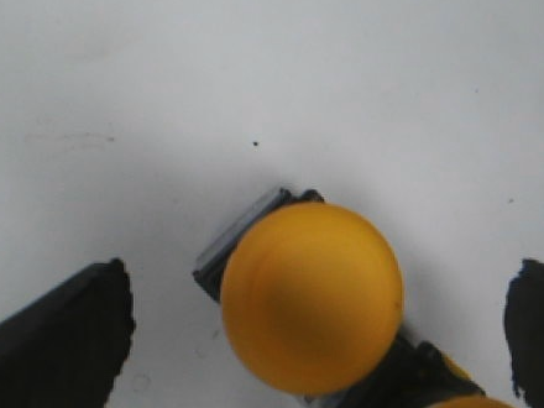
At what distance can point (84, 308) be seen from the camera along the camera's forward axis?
101 millimetres

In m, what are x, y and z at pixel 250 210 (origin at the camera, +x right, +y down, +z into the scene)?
(-0.007, 0.002, 0.192)

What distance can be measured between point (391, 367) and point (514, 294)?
0.213 feet

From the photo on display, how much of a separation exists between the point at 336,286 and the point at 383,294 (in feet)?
0.035

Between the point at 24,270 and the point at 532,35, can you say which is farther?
the point at 532,35

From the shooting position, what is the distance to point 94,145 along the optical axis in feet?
0.624

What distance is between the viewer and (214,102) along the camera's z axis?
19.6 centimetres

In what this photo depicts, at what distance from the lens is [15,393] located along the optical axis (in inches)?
3.18

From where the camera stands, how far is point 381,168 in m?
0.206

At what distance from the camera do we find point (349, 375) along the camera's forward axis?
4.98 inches

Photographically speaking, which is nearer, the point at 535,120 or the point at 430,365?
the point at 430,365

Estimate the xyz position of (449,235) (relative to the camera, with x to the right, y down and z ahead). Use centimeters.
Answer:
(6.3, 1.1, 21.1)

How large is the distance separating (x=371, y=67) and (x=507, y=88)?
0.172 feet

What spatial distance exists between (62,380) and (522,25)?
0.194 metres

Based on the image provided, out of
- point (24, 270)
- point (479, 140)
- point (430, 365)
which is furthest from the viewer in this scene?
point (479, 140)

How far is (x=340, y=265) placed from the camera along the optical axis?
0.126m

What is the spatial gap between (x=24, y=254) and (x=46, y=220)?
0.037 feet

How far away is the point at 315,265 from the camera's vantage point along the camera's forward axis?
0.126 metres

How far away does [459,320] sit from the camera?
21.2 cm

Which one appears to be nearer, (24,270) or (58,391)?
(58,391)

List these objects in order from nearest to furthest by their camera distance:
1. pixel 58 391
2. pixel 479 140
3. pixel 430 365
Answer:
pixel 58 391
pixel 430 365
pixel 479 140

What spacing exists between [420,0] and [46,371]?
6.80 inches

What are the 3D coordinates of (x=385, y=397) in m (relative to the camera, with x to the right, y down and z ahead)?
(0.031, 0.052, 0.167)
